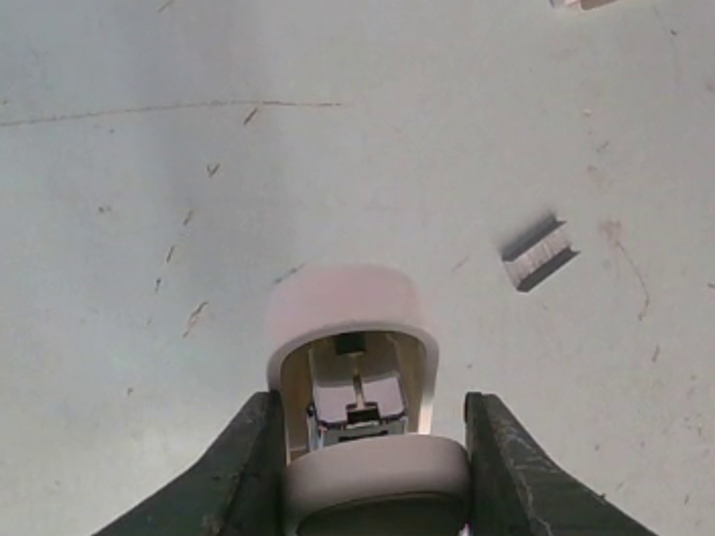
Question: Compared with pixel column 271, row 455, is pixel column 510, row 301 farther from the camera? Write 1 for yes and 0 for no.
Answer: 1

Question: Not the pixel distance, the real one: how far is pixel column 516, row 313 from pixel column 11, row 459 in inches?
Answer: 6.5 inches

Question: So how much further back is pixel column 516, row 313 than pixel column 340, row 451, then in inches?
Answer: 6.9 inches

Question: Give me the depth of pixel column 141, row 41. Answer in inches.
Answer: 9.6 inches

